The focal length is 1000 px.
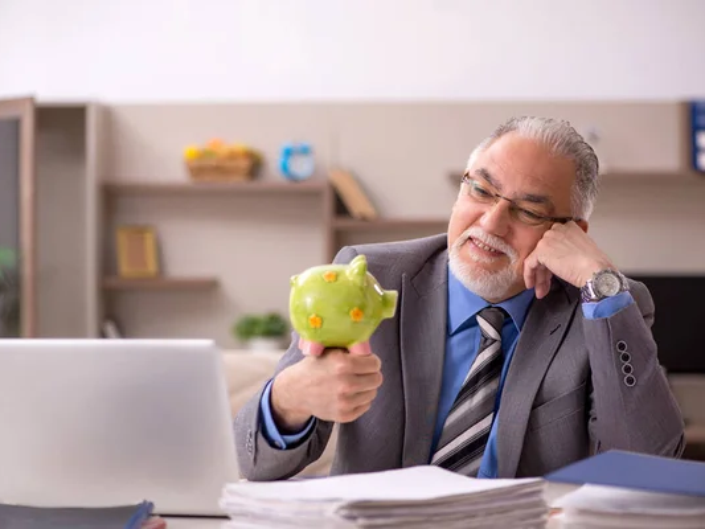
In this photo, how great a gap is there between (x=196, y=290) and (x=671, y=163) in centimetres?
257

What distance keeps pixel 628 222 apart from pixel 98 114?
2.82 meters

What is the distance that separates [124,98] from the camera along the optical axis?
211 inches

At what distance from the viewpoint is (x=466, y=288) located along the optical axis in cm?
174

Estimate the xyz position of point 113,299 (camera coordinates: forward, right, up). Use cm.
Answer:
(532, -127, -19)

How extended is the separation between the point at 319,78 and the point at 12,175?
64.5 inches

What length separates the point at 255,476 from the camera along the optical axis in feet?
4.85

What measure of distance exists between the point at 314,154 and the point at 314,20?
0.72 metres

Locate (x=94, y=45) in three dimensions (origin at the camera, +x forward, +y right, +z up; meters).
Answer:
(5.40, -1.39, 1.18)

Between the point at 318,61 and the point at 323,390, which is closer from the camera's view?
the point at 323,390

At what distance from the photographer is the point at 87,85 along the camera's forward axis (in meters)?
5.38

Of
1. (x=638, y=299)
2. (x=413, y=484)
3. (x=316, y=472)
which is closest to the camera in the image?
(x=413, y=484)

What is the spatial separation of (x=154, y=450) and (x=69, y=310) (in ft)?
14.2

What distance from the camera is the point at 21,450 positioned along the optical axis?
4.00ft

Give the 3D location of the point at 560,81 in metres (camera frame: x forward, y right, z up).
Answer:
(5.21, 1.08, 0.96)

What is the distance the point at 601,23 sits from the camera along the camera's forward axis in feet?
17.2

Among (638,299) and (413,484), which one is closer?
(413,484)

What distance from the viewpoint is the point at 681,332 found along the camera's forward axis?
5.06 m

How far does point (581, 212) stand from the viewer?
5.78ft

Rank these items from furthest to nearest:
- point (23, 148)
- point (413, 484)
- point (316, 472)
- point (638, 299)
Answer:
1. point (23, 148)
2. point (316, 472)
3. point (638, 299)
4. point (413, 484)

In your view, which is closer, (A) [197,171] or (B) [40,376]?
(B) [40,376]

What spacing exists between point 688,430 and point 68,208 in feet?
11.1

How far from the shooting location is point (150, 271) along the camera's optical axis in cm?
521
